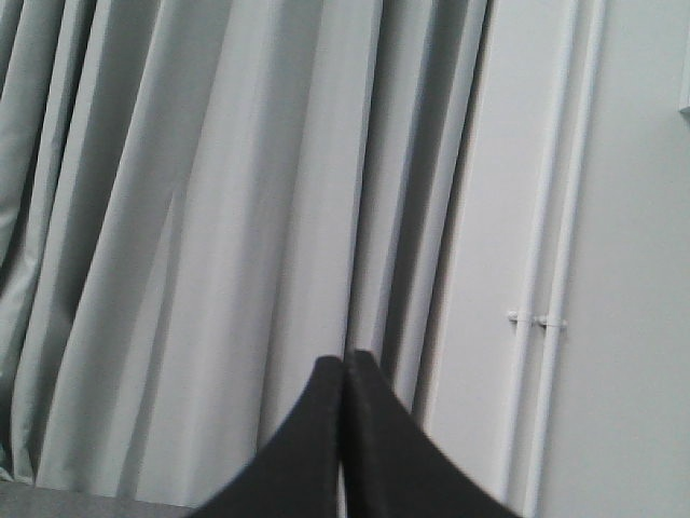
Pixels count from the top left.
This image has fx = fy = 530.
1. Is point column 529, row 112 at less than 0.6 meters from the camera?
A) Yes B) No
B) No
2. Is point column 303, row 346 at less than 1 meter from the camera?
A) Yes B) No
A) Yes
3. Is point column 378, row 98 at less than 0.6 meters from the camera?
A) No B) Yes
A) No
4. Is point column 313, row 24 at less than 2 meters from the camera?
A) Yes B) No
A) Yes
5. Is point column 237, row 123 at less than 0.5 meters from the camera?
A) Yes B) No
B) No
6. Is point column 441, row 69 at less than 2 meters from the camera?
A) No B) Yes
B) Yes
